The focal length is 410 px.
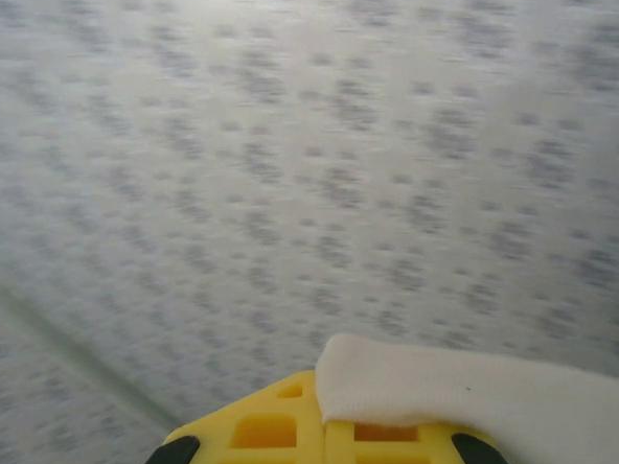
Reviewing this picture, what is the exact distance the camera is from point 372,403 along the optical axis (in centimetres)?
7.3

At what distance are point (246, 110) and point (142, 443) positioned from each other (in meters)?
0.756

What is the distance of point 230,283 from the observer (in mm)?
552

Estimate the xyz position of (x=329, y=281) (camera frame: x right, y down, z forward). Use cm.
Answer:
(2.5, 6.1, 49.8)

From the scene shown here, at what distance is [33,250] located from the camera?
63.1cm

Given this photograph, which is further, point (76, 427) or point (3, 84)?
point (76, 427)

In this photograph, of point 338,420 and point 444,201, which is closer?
point 338,420

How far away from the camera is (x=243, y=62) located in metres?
0.362

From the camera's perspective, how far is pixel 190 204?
19.03 inches

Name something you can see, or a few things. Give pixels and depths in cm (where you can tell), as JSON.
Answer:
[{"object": "patterned wall", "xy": [297, 141], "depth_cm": 39.4}, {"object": "cream-white t-shirt", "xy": [485, 402]}]

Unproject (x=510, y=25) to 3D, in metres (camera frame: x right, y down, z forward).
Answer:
(0.145, -0.149, 0.289)

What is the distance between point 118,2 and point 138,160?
0.161 metres

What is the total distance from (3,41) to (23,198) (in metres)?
0.220

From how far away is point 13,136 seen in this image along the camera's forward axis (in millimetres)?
493

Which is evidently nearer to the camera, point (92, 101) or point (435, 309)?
point (92, 101)

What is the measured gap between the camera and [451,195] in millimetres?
384

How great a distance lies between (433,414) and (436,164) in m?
0.329

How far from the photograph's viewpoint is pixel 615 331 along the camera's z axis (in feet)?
1.396
